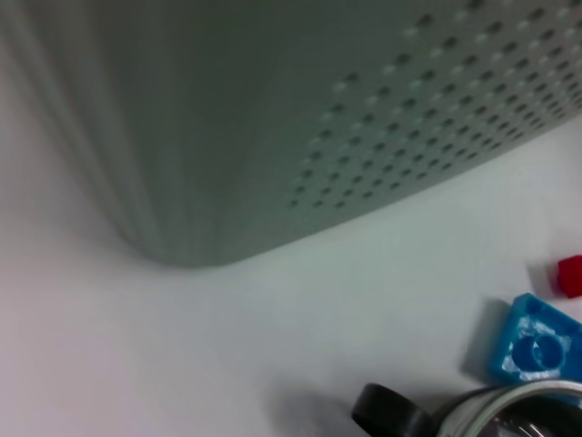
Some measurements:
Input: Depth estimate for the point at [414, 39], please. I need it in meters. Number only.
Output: 0.094
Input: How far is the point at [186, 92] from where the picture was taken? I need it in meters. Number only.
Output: 0.084
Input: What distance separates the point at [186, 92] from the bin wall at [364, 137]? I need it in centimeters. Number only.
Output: 5.4
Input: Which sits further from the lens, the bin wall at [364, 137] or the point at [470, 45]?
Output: bin wall at [364, 137]
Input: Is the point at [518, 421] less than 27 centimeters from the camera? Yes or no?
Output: yes
